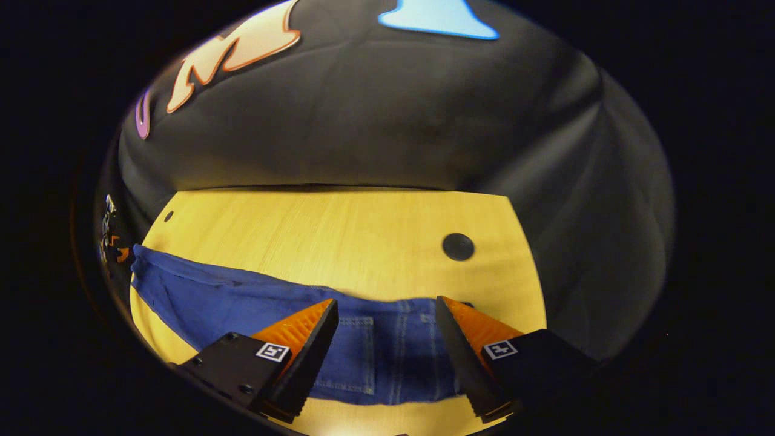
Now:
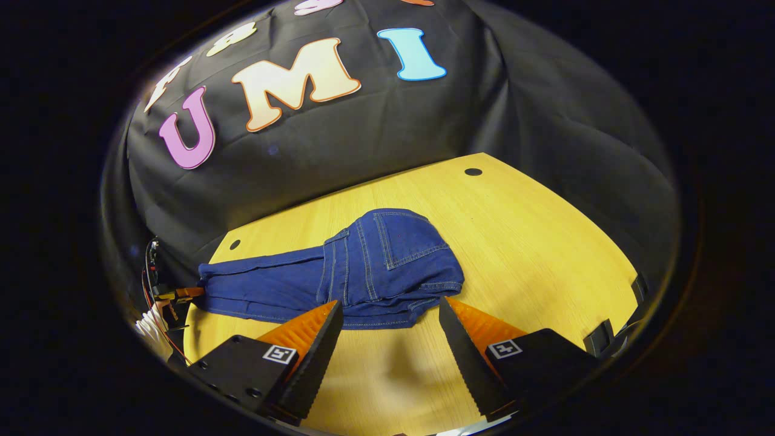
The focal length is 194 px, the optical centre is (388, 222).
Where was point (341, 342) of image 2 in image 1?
hidden
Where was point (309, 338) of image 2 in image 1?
on the gripper
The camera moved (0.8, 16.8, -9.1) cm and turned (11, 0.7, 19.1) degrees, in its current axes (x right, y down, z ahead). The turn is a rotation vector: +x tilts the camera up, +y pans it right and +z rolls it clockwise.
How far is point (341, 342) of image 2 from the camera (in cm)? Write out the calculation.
Match in image 1: hidden, so can't triangulate
Depth ≈ 23.2 cm
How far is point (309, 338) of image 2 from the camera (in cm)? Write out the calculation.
Match in image 1: it moves with the camera, so can't triangulate
Depth ≈ 8.7 cm
